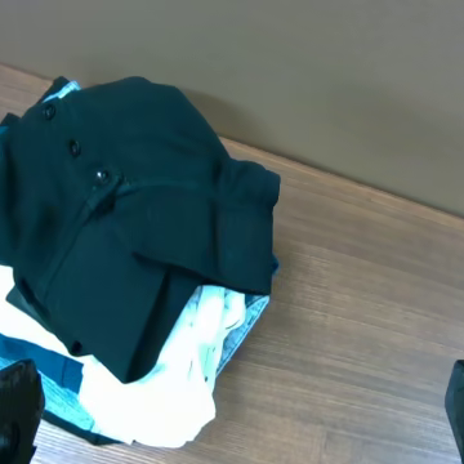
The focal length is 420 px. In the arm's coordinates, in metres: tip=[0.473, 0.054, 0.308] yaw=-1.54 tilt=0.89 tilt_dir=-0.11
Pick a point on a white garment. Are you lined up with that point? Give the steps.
White garment: at (165, 380)
Where the gripper would land if lowered straight down: (192, 408)
Offset right in the picture ≈ -0.020 m
Offset up in the picture ≈ 0.016 m
Picture right, in the arm's axes = (cos(yaw), sin(yaw)) = (cos(-1.54), sin(-1.54)) = (0.031, -1.000)
Picture up, in the arm's axes = (-sin(yaw), cos(yaw)) = (1.000, 0.031)
Move = offset right · picture right + offset up · picture up = -0.020 · (0.031, -1.000) + 0.016 · (1.000, 0.031) = (0.015, 0.020) m
Target = tip + move = (0.473, 0.054) + (0.015, 0.020) = (0.488, 0.074) m
Distance to move = √(0.015² + 0.020²) = 0.025 m
Lined up (within 0.02 m)? 0.025 ≥ 0.02, so no
